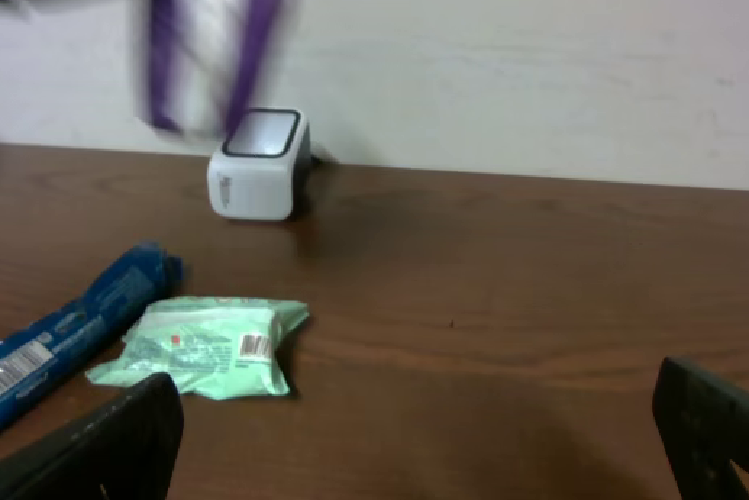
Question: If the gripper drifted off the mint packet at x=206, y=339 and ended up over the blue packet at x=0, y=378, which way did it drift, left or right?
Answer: Left

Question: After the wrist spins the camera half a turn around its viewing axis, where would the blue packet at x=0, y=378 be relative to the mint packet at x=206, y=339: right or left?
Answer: Right

